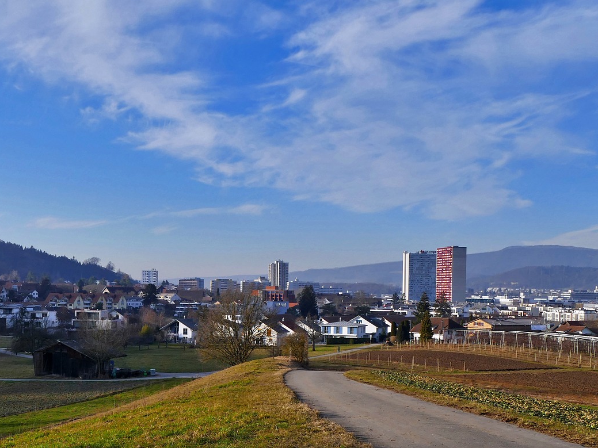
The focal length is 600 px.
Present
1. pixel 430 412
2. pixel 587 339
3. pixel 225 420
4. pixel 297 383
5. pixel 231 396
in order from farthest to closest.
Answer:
pixel 587 339 > pixel 297 383 > pixel 231 396 > pixel 430 412 > pixel 225 420

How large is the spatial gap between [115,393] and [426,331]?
131ft

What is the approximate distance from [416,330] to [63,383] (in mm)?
48475

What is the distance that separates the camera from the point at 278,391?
1938cm

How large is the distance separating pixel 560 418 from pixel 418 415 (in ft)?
10.9

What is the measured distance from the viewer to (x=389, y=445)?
11.8m

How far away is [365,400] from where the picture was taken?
18.5 metres

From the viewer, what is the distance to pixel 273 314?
70.4 meters

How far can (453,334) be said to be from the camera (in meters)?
79.9

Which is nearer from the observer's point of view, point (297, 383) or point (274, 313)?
point (297, 383)

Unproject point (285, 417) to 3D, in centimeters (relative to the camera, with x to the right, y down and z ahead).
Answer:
(-35, 449, 1405)

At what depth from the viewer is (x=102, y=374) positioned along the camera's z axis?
45647mm

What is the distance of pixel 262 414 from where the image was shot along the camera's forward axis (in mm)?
14543

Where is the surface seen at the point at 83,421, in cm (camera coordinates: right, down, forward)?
(-701, 649, 1888)

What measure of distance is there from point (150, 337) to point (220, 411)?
62.7 meters

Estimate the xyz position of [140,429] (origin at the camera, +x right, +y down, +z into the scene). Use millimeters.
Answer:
(-3700, 4815, 13665)

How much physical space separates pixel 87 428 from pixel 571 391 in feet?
85.7

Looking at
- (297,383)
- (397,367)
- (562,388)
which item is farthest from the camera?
(397,367)

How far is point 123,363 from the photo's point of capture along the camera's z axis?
5312 cm

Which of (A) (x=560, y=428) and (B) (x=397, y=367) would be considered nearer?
(A) (x=560, y=428)

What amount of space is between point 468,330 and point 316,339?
752 inches

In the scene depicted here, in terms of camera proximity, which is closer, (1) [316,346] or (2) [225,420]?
(2) [225,420]

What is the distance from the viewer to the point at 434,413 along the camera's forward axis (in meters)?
16.1
